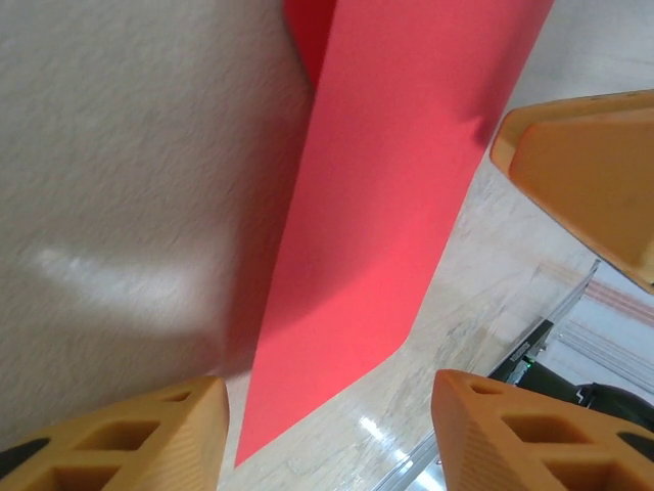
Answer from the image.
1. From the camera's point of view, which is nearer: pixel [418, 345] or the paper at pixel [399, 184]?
The paper at pixel [399, 184] is nearer the lens.
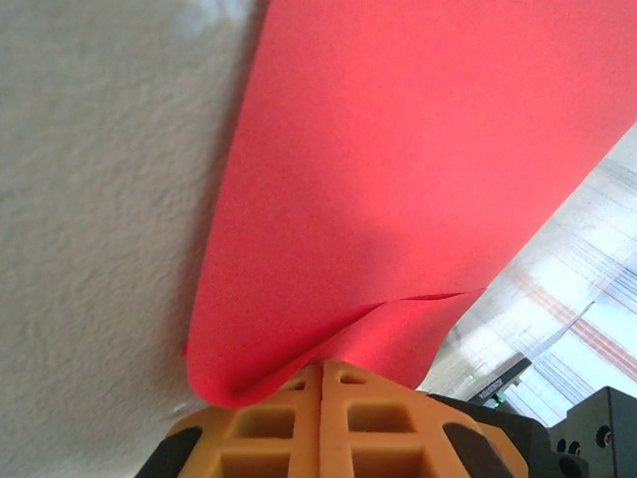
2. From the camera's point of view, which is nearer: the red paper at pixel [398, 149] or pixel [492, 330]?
The red paper at pixel [398, 149] is nearer the lens.
